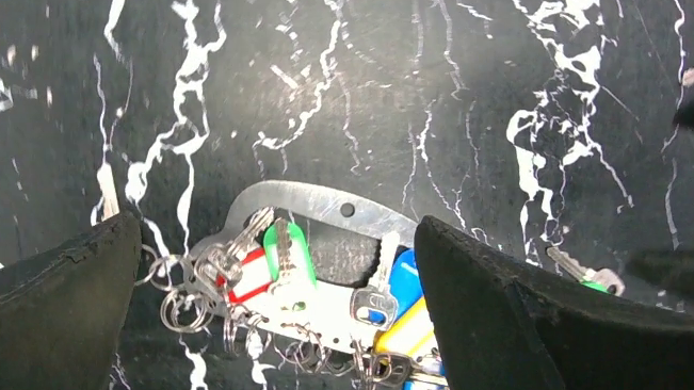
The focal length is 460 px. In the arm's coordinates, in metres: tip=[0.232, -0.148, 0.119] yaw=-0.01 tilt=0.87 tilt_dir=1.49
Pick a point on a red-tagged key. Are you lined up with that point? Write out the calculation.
Red-tagged key: pixel (255, 281)
Spot straight below the gripper: (262, 201)
Error right in the image ≈ -0.004 m
Error up in the image ≈ -0.043 m
Image right, in the arm's axes = (cos(yaw), sin(yaw)) = (cos(-0.01), sin(-0.01)) = (1.000, -0.010)
Image up, in the arm's axes = (-sin(yaw), cos(yaw)) = (0.010, 1.000)
Move = error right × image right + error up × image up = -0.004 × (1.000, -0.010) + (-0.043) × (0.010, 1.000) = (-0.004, -0.043) m
New position = tip + move = (0.232, -0.148) + (-0.004, -0.043) = (0.228, -0.191) m
Length of the move = √((-0.004)² + (-0.043)²) = 0.043 m
Lined up (within 0.02 m)? 0.043 ≥ 0.02, so no
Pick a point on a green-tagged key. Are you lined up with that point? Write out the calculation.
Green-tagged key: pixel (286, 247)
Spot straight below the gripper: (262, 201)
Error right in the image ≈ 0.013 m
Error up in the image ≈ -0.025 m
Image right, in the arm's axes = (cos(yaw), sin(yaw)) = (cos(-0.01), sin(-0.01)) = (1.000, -0.010)
Image up, in the arm's axes = (-sin(yaw), cos(yaw)) = (0.010, 1.000)
Move = error right × image right + error up × image up = 0.013 × (1.000, -0.010) + (-0.025) × (0.010, 1.000) = (0.013, -0.025) m
New position = tip + move = (0.232, -0.148) + (0.013, -0.025) = (0.245, -0.173) m
Length of the move = √(0.013² + (-0.025)²) = 0.028 m
Lined up (within 0.02 m)? 0.028 ≥ 0.02, so no
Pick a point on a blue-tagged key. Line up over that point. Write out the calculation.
Blue-tagged key: pixel (405, 287)
Spot straight below the gripper: (262, 201)
Error right in the image ≈ 0.078 m
Error up in the image ≈ -0.046 m
Image right, in the arm's axes = (cos(yaw), sin(yaw)) = (cos(-0.01), sin(-0.01)) = (1.000, -0.010)
Image up, in the arm's axes = (-sin(yaw), cos(yaw)) = (0.010, 1.000)
Move = error right × image right + error up × image up = 0.078 × (1.000, -0.010) + (-0.046) × (0.010, 1.000) = (0.078, -0.047) m
New position = tip + move = (0.232, -0.148) + (0.078, -0.047) = (0.310, -0.195) m
Length of the move = √(0.078² + (-0.047)²) = 0.091 m
Lined up before the move (within 0.02 m)? 0.091 ≥ 0.02, so no
